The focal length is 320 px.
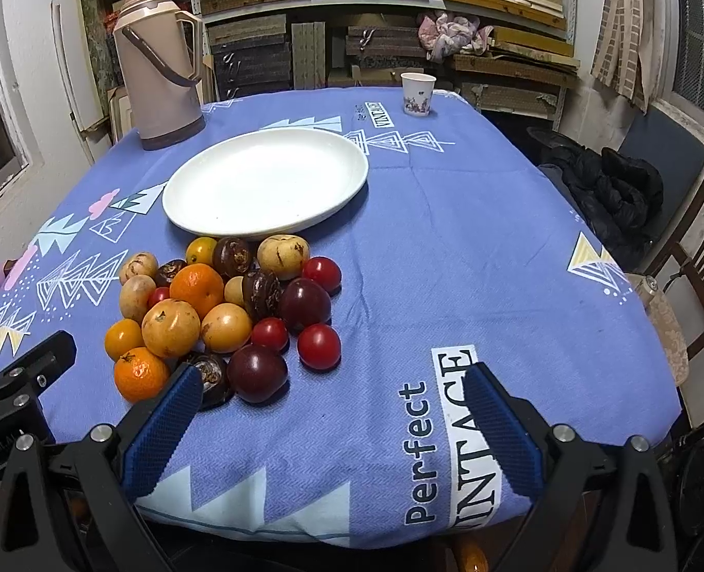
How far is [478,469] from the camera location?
0.16 m

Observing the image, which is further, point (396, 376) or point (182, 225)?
point (182, 225)

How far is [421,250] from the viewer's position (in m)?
0.30

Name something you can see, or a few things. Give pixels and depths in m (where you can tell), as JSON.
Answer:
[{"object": "black jacket", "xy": [610, 196]}, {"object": "plate", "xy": [265, 181], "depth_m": 0.390}, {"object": "dark plum", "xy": [257, 373], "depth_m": 0.188}]

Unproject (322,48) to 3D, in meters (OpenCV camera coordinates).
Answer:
(-0.121, -1.130, 1.193)

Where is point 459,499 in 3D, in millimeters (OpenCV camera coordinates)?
(69, 131, 155)

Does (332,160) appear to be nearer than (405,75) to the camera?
Yes

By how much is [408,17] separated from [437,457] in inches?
67.20

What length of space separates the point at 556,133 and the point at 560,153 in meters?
0.44

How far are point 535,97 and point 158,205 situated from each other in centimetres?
170.0

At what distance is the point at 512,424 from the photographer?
7.5 cm

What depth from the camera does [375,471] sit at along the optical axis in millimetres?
167

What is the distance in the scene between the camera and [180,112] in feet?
1.68

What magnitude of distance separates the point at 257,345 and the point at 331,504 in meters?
0.11

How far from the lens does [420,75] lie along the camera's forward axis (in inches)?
21.50

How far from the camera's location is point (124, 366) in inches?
6.95

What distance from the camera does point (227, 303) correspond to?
0.23 meters

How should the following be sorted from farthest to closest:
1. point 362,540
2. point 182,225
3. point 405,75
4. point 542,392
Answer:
point 405,75
point 182,225
point 542,392
point 362,540
